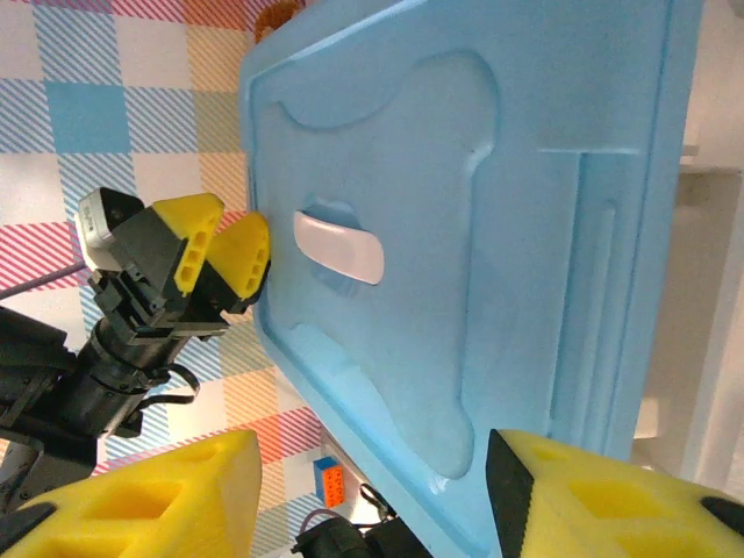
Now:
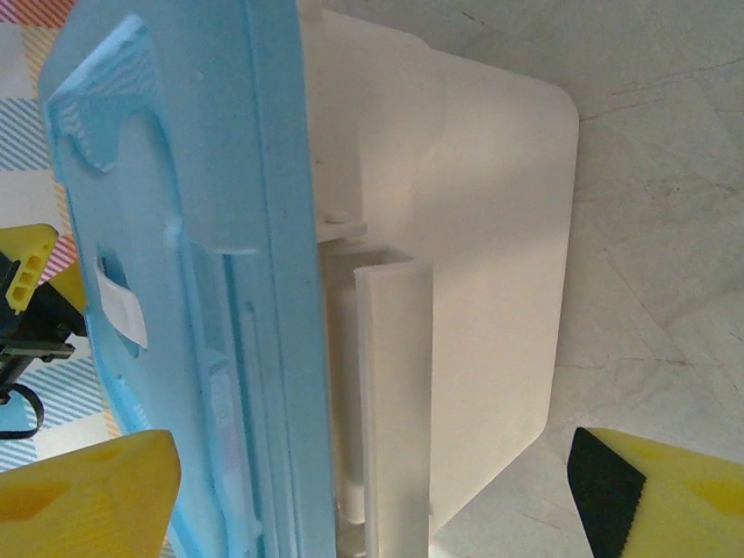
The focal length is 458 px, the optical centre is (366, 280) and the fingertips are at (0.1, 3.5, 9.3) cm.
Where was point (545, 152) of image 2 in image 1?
out of view
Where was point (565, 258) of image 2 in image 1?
out of view
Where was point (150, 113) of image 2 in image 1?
[471, 52]
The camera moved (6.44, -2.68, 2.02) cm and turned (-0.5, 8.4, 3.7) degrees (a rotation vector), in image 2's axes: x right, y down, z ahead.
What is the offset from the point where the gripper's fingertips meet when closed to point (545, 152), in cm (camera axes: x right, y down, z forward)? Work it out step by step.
In image 1: out of view, so can't triangulate
Depth by eye ≈ 18.1 cm
Right of the camera = (x − centre x) × depth / focal length = (545 − 366) × 18.1 / 458 = 7.1 cm
Down from the camera = (y − centre y) × depth / focal length = (152 − 280) × 18.1 / 458 = -5.1 cm
Offset = (right, down, depth) − fingertips = (7.1, -5.1, 18.1) − (0.1, 3.5, 9.3) = (7.0, -8.6, 8.8) cm
Would the fingertips close on that exact spot? no
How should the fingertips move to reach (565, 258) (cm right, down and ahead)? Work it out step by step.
In image 1: out of view, so can't triangulate
Depth by eye ≈ 21.5 cm
Right of the camera = (x − centre x) × depth / focal length = (565 − 366) × 21.5 / 458 = 9.3 cm
Down from the camera = (y − centre y) × depth / focal length = (258 − 280) × 21.5 / 458 = -1.0 cm
Offset = (right, down, depth) − fingertips = (9.3, -1.0, 21.5) − (0.1, 3.5, 9.3) = (9.2, -4.5, 12.2) cm
Would the fingertips close on that exact spot? no
